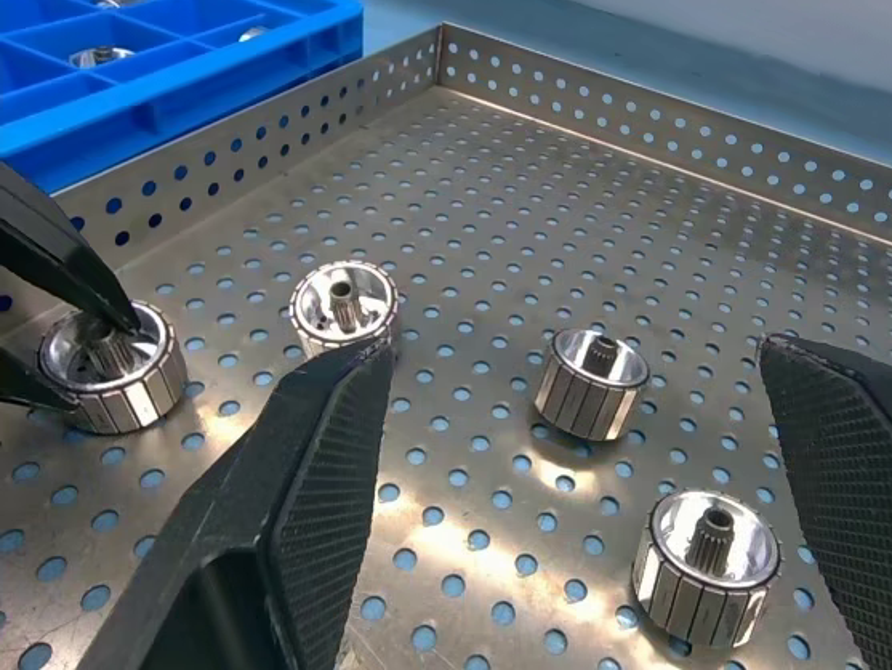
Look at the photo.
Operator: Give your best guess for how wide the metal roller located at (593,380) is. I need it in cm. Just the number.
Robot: 3.3
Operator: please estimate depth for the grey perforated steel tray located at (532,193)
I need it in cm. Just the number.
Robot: 35.9
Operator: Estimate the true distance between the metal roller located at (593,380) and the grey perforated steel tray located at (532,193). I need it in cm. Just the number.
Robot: 17.1
